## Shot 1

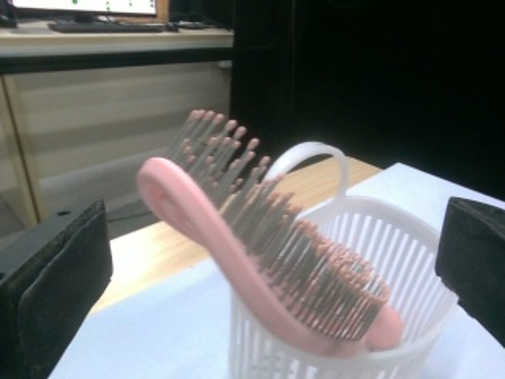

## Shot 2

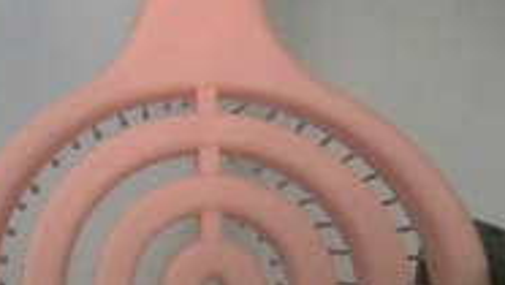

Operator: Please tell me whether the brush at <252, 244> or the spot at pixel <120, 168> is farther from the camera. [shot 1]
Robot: The spot at pixel <120, 168>
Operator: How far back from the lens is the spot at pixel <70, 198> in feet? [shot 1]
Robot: 4.8 feet
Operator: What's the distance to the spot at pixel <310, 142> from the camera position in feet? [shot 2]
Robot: 0.3 feet
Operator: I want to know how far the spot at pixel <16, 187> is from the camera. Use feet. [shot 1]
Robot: 3.9 feet
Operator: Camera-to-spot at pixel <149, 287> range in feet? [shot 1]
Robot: 0.9 feet
